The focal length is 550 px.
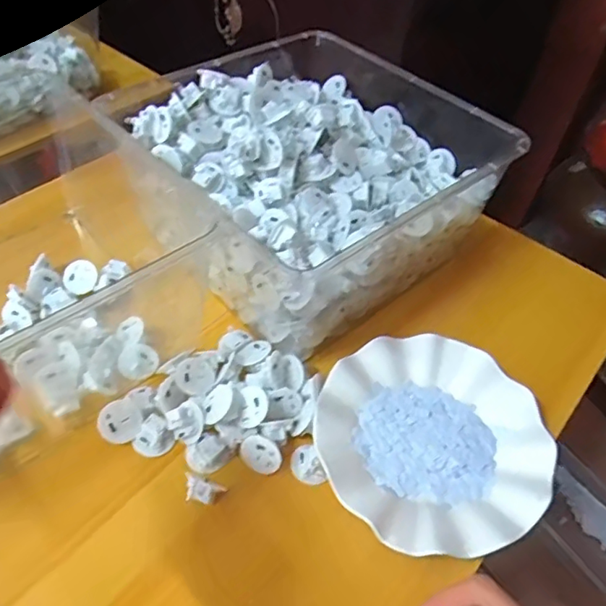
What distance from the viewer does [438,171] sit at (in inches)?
22.30

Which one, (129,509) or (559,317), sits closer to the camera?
(129,509)

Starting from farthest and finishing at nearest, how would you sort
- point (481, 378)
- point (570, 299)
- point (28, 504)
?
point (570, 299), point (481, 378), point (28, 504)

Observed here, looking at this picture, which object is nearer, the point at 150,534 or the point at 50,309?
the point at 150,534

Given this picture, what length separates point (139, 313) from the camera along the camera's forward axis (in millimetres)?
500

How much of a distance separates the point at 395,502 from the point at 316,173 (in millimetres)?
310

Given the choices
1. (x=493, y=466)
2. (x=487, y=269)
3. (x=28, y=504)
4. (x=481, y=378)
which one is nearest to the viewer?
(x=28, y=504)

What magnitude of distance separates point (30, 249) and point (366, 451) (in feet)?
1.357

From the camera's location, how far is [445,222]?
0.514m

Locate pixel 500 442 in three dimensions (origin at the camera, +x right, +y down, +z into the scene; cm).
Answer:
(16.0, 11.3, 44.4)

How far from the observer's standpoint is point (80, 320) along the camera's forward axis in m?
0.490

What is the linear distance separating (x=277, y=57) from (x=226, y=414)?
460mm

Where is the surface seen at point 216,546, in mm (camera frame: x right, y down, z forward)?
(-62, 174, 393)

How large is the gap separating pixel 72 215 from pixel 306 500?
398 millimetres

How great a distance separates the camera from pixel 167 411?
43.4cm

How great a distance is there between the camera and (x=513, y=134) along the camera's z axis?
0.516 m

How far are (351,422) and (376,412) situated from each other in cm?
2.3

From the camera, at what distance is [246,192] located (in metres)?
0.529

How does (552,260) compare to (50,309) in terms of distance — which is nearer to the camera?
(50,309)

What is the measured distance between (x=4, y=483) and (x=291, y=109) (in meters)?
0.414

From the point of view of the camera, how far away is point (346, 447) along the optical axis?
1.416ft

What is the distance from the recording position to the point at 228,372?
1.510 feet

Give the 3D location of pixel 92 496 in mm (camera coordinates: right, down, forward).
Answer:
(-158, 145, 411)
